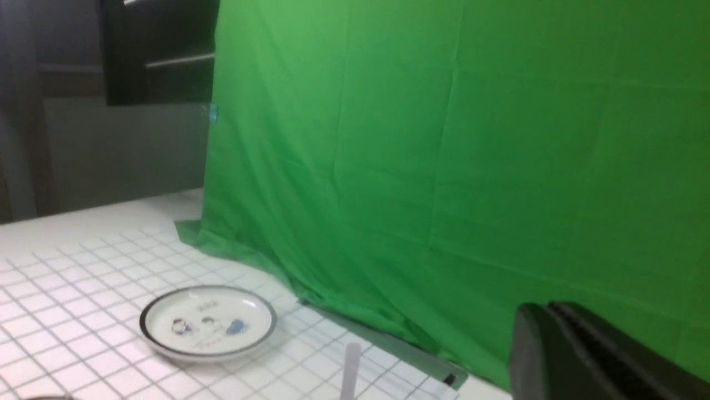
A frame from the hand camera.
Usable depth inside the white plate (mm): 16mm
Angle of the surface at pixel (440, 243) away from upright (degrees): 3°
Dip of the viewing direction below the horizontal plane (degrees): 18°
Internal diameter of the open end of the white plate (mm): 176mm
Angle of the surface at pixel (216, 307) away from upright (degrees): 87°
